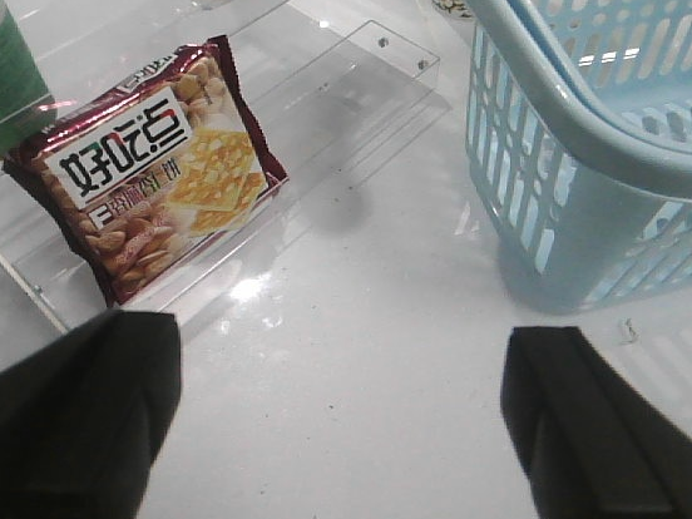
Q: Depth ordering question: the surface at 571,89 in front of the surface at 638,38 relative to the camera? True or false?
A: True.
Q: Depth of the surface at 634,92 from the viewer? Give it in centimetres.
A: 49.3 cm.
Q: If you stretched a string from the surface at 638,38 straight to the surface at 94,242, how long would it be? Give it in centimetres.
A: 40.6 cm.
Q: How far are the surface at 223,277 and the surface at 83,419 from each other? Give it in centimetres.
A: 34.9 cm.
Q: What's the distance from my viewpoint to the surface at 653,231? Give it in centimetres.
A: 31.7 cm.
